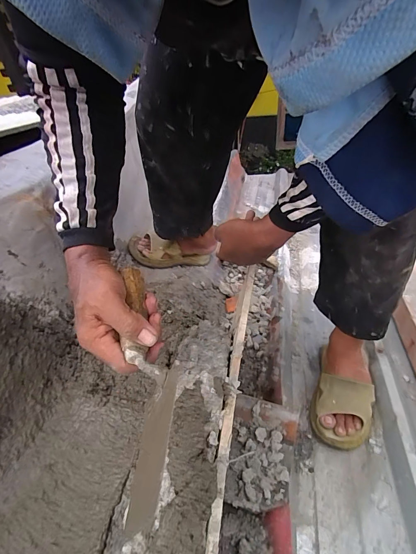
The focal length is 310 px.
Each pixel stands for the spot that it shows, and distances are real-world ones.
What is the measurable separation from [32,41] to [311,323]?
0.852 m

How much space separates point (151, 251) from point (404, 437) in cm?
72.5

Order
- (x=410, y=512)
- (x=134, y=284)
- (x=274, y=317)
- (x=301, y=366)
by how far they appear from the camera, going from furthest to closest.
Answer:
(x=274, y=317)
(x=301, y=366)
(x=410, y=512)
(x=134, y=284)

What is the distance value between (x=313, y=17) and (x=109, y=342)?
307 mm

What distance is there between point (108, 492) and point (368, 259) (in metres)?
0.520

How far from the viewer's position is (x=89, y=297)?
0.317 meters

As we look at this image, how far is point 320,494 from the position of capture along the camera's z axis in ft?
1.873

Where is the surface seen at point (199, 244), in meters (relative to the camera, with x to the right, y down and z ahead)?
(-0.026, -0.099, 0.962)

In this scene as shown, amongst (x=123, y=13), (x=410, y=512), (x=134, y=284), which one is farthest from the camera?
(x=410, y=512)

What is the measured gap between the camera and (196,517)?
0.326 meters

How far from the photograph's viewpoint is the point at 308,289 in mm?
1057

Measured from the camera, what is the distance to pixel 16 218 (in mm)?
506

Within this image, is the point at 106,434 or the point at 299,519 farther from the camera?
the point at 299,519

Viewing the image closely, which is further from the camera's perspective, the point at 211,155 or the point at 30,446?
the point at 211,155

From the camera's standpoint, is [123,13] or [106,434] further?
[106,434]

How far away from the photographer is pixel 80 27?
133mm

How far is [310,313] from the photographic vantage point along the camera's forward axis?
0.951 meters

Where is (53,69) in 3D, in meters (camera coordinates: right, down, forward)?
(-0.160, -0.216, 0.323)

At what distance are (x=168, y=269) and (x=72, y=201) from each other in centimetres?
56.4

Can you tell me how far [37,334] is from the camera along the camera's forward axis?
0.511m

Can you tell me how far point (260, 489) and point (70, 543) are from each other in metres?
0.299

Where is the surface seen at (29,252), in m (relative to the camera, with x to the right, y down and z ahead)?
(-0.297, -0.040, 0.517)

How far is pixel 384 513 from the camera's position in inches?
21.52
